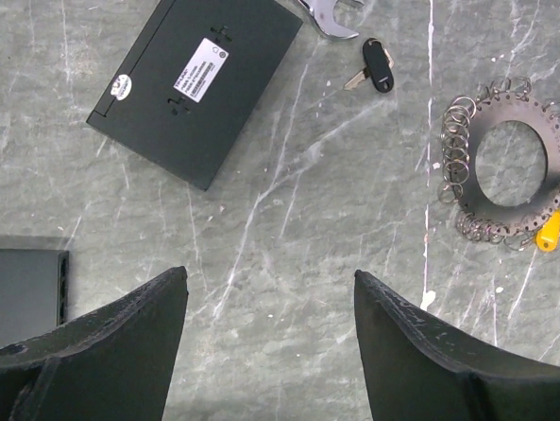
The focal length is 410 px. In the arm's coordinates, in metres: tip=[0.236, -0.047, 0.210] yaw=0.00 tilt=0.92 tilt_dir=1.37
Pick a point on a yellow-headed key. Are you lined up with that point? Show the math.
Yellow-headed key: at (547, 238)
Spot straight below the gripper: (220, 250)
Gap right in the image ≈ 0.327 m
Gap up in the image ≈ 0.011 m
Image right, in the arm's axes = (cos(yaw), sin(yaw)) = (cos(0.00), sin(0.00)) = (1.000, 0.000)
Image up, in the arm's axes = (-sin(yaw), cos(yaw)) = (0.000, 1.000)
Move = gap right * image right + gap up * image up = 0.327 * (1.000, 0.000) + 0.011 * (0.000, 1.000) = (0.327, 0.011) m
Goal = tip + move = (0.236, -0.047) + (0.327, 0.011) = (0.563, -0.036) m
Length of the move = sqrt(0.327^2 + 0.011^2) = 0.327 m
Lined up (within 0.02 m)? 0.327 >= 0.02, so no
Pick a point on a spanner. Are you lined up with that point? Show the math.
Spanner: at (332, 27)
Spot straight below the gripper: (220, 250)
Gap right in the image ≈ 0.093 m
Gap up in the image ≈ 0.193 m
Image right, in the arm's axes = (cos(yaw), sin(yaw)) = (cos(0.00), sin(0.00)) = (1.000, 0.000)
Image up, in the arm's axes = (-sin(yaw), cos(yaw)) = (0.000, 1.000)
Move = gap right * image right + gap up * image up = 0.093 * (1.000, 0.000) + 0.193 * (0.000, 1.000) = (0.093, 0.193) m
Goal = tip + move = (0.236, -0.047) + (0.093, 0.193) = (0.329, 0.146) m
Length of the move = sqrt(0.093^2 + 0.193^2) = 0.214 m
Lined up (within 0.02 m)? 0.214 >= 0.02, so no
